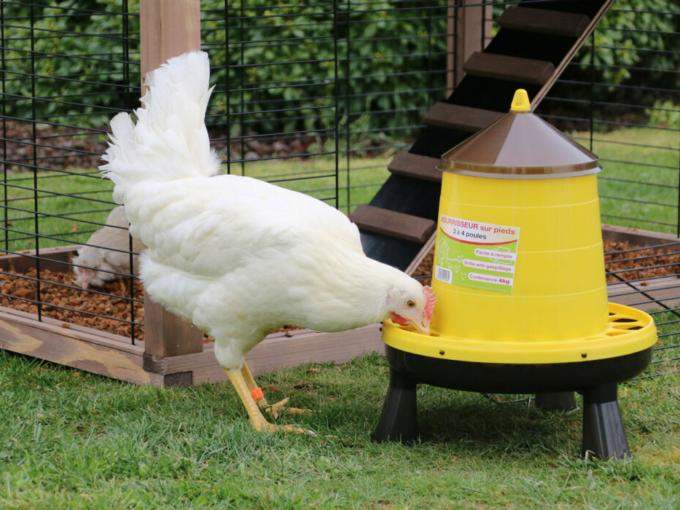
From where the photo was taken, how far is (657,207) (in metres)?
7.65

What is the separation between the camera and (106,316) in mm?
4406

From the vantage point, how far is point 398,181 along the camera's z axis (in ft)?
16.7

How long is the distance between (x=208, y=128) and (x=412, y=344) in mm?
6933

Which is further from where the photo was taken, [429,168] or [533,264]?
[429,168]

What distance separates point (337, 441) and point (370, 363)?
108 cm

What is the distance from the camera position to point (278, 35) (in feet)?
31.8

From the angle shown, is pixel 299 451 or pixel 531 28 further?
pixel 531 28

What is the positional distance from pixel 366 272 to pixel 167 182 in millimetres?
917

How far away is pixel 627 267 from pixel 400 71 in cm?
506

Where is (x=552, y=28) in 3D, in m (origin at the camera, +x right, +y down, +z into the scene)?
(1.13, -1.21, 4.84)

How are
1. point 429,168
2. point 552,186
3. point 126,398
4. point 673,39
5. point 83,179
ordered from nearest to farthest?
point 552,186
point 126,398
point 429,168
point 83,179
point 673,39

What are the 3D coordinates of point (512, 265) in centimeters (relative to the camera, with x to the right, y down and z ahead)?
(59, 4, 313)

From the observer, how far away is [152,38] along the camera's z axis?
3799 mm

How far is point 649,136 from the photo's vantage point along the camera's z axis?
10.3 meters

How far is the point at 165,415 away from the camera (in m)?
3.64

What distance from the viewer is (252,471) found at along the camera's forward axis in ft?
10.2

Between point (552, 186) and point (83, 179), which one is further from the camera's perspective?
point (83, 179)

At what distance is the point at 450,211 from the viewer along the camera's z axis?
10.7ft

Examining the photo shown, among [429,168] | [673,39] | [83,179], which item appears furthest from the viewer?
[673,39]

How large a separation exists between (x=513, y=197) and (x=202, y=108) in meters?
1.38

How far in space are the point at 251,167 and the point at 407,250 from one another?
15.0 ft

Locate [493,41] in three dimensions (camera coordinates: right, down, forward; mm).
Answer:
(874, -1212, 5189)
